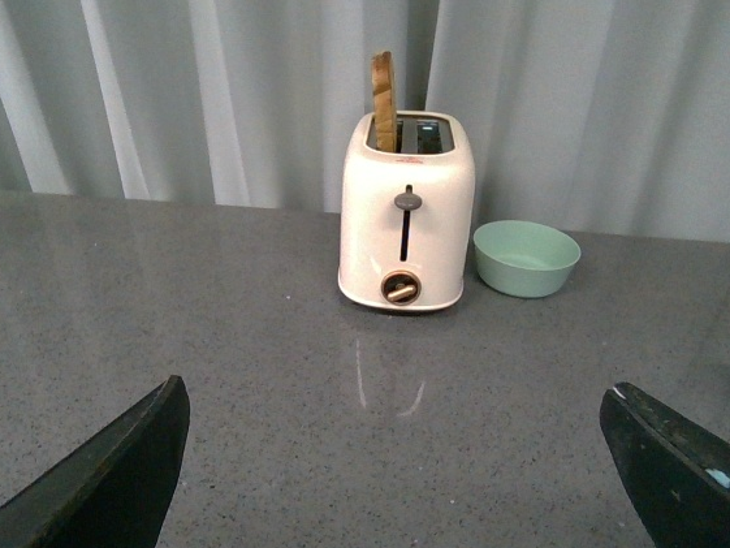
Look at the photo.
Operator: Is the spot at pixel (620, 238) nearer the camera than the spot at pixel (284, 447), or is it the reverse?
Robot: the spot at pixel (284, 447)
Operator: In three-dimensional space, how far apart are the spot at pixel (284, 447) and the spot at pixel (522, 87)? In millimetres, please.
Robot: approx. 528 mm
Operator: When you look at this photo, can you tell me which of the two, the spot at pixel (418, 305) or the spot at pixel (255, 25), is positioned farther away from the camera that took it?
Robot: the spot at pixel (255, 25)
Operator: Need the camera-distance difference: the spot at pixel (573, 190) minus the spot at pixel (378, 487). In millimetres, please.
Robot: approx. 359 mm
Operator: What's the z-distance of the spot at pixel (522, 87) from the camera? In millimetres, please.
Robot: approx. 668 mm
Operator: distance from the spot at pixel (418, 305) to the spot at pixel (573, 190)? In millimetres, please.
Robot: approx. 337 mm
Operator: Any idea how far the spot at pixel (378, 487) is from the spot at pixel (255, 25)? In millimetres, please.
Robot: approx. 566 mm
